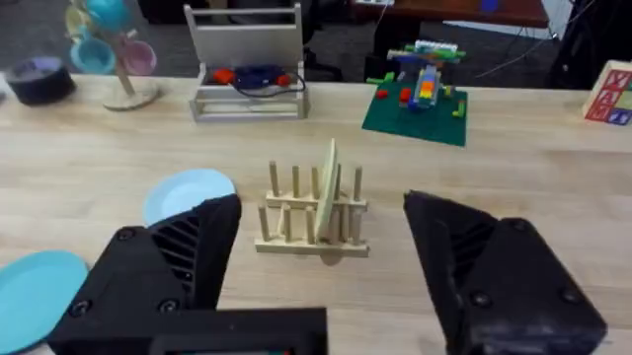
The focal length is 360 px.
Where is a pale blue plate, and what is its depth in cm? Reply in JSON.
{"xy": [188, 192], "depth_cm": 47.8}
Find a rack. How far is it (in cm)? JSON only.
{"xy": [311, 212], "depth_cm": 45.2}
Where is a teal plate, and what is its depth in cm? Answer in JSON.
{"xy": [39, 281], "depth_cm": 38.7}
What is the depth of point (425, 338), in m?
0.345
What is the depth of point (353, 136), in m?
0.572
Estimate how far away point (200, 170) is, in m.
0.504
